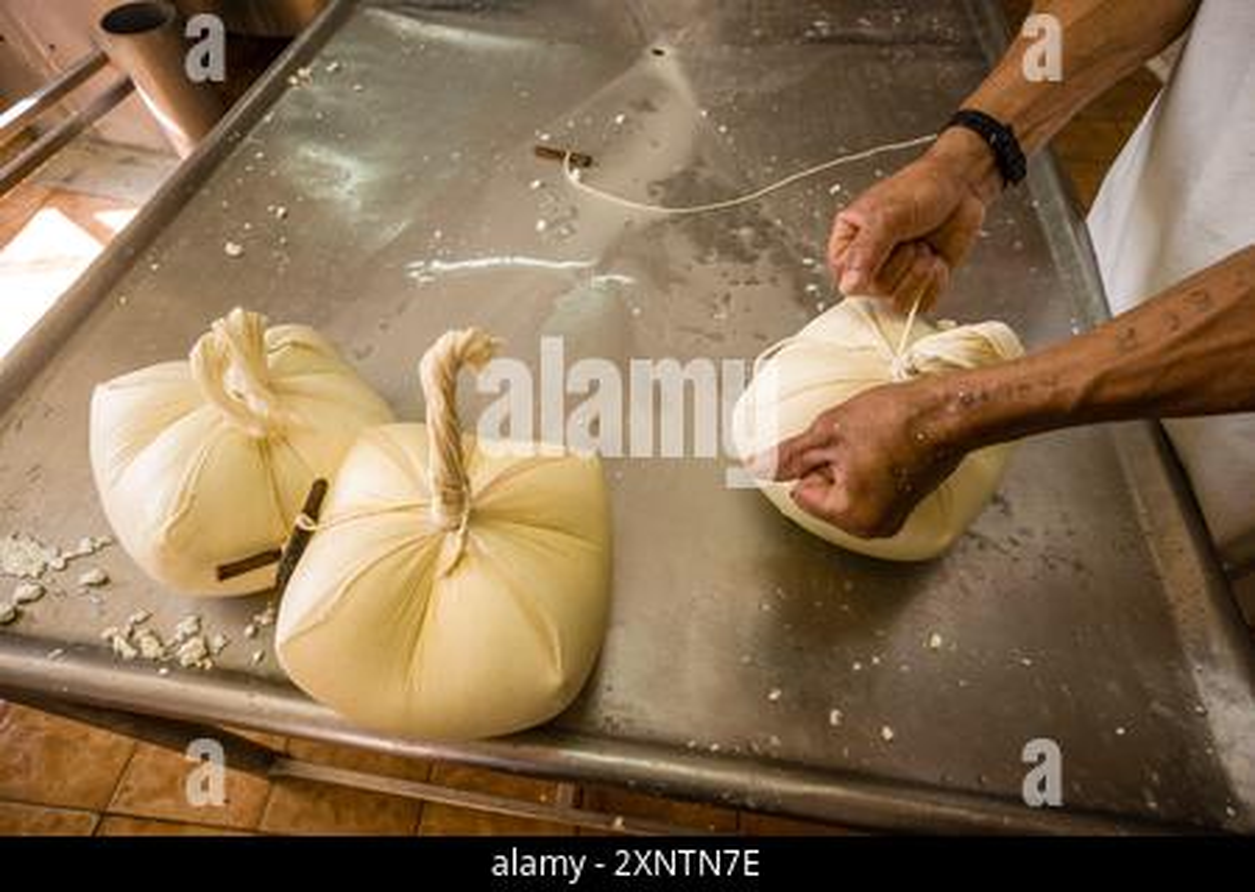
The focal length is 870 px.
**Question:** What's the distance to the cloth-wrapped cheese bundle at [450, 575] from the camera position (centimeters)? Reply in plain English.
**Answer:** Roughly 57.5 centimetres from the viewpoint.

**Question:** So how far is the cloth-wrapped cheese bundle at [450, 575] from the white string at [740, 199] (centimeters)? Reply in plain English.
**Answer:** They're about 58.3 centimetres apart.

**Question:** Tell me: the wooden stick at [299, 533] or the white string at [740, 199], which is nearer the camera? Reply in plain English.
**Answer:** The wooden stick is the nearer one.

**Question:** Depth estimate for the surface at [893, 681], please. Measure in centimeters. Reply in plain English.
**Answer:** It's roughly 66.4 centimetres from the lens.

**Question:** What distance separates the surface at [436, 277] from the camera (centimeters)? Reply in plain English.
**Answer:** About 90.5 centimetres from the camera.

